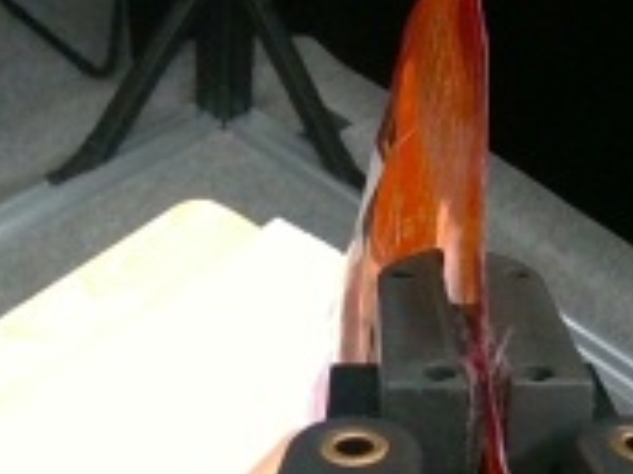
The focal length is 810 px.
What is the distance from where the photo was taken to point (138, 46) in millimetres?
1600

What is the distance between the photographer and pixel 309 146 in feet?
5.31

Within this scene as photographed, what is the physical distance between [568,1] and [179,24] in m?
0.65

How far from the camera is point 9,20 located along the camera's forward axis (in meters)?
1.81

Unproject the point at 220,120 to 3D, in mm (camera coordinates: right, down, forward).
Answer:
(-189, -230, 1651)

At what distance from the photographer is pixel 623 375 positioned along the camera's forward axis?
4.157 ft

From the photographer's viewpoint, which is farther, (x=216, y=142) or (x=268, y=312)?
(x=216, y=142)

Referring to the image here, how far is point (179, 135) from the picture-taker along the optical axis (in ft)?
5.25

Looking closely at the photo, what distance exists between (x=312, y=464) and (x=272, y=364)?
0.38 meters

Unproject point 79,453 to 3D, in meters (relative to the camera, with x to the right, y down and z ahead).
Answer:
(-0.115, 0.106, 0.395)

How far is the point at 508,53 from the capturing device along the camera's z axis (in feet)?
4.61

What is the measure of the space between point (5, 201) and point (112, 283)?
985mm

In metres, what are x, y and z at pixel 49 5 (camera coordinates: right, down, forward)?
(-0.586, -0.509, 1.869)

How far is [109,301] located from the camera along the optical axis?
48.9 cm

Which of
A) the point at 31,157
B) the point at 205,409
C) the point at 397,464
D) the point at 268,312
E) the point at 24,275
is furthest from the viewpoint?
the point at 31,157

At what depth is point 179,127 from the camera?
1.61 metres

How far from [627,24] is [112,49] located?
1013mm

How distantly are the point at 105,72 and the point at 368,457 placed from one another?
1720 millimetres

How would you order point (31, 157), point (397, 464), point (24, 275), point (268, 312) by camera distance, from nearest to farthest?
point (397, 464)
point (268, 312)
point (24, 275)
point (31, 157)

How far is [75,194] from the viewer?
1439 millimetres

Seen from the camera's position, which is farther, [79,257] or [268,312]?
[79,257]

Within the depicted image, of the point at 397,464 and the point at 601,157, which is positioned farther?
the point at 601,157

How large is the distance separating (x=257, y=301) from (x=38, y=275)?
90.9 cm
